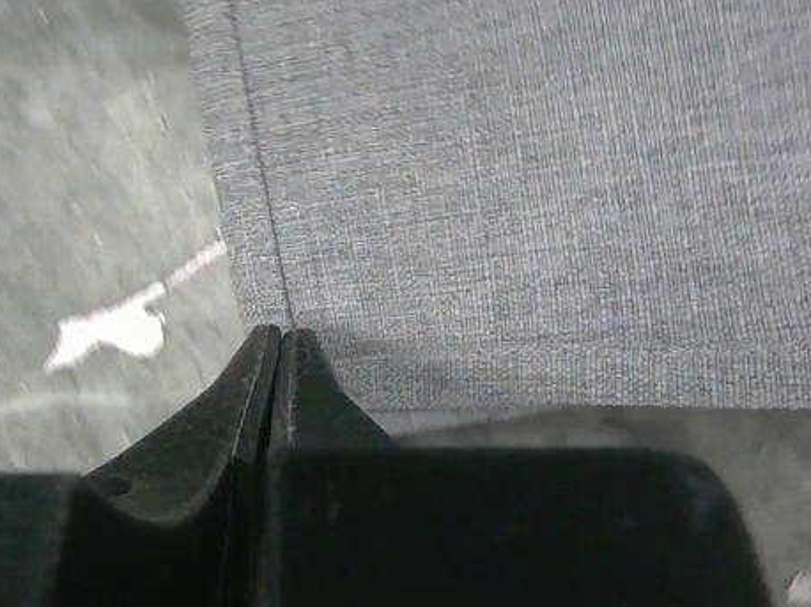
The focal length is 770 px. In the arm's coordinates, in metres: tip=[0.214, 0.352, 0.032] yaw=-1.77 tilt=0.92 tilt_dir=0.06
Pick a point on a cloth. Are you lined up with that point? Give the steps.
Cloth: pixel (627, 68)
Where the gripper would land, going straight down: (308, 338)
Gap right in the image ≈ 0.062 m
Gap up in the image ≈ 0.051 m
Image right, in the arm's axes = (cos(yaw), sin(yaw)) = (cos(-1.77), sin(-1.77)) = (-0.198, -0.980)
Image up, in the arm's axes = (-sin(yaw), cos(yaw)) = (0.980, -0.198)
Move = gap right · image right + gap up · image up = 0.062 · (-0.198, -0.980) + 0.051 · (0.980, -0.198) = (0.038, -0.071) m
New position = tip + move = (0.214, 0.352) + (0.038, -0.071) = (0.252, 0.281) m
Distance to move = √(0.038² + (-0.071)²) = 0.081 m
Lined up (within 0.02 m)? 0.081 ≥ 0.02, so no
